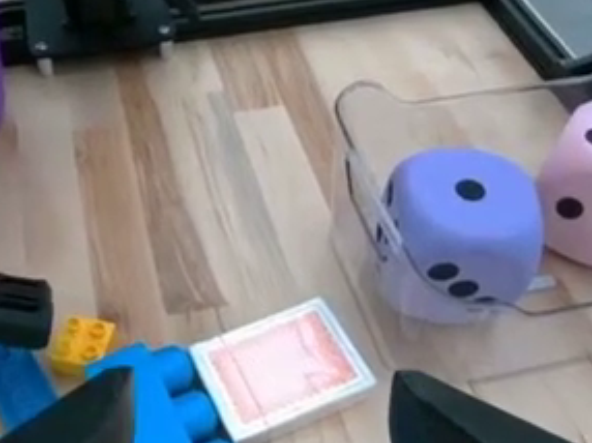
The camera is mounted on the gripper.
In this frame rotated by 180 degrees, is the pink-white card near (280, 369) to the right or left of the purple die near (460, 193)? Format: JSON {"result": "right"}
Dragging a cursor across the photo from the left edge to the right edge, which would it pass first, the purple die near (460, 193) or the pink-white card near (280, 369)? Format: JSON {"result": "the pink-white card"}
